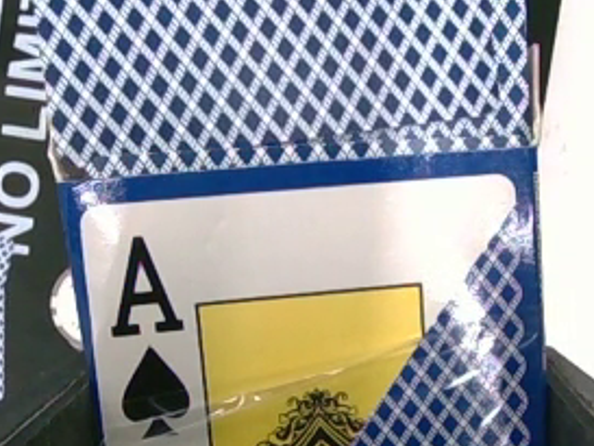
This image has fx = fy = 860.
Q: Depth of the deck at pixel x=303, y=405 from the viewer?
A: about 4.7 in
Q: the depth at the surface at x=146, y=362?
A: about 4.6 in
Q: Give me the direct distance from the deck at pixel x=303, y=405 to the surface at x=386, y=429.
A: about 0.5 in
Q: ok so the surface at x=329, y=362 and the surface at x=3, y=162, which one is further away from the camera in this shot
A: the surface at x=3, y=162
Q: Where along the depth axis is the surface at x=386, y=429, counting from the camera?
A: about 4.7 in
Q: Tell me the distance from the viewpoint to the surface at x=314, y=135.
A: about 4.6 in
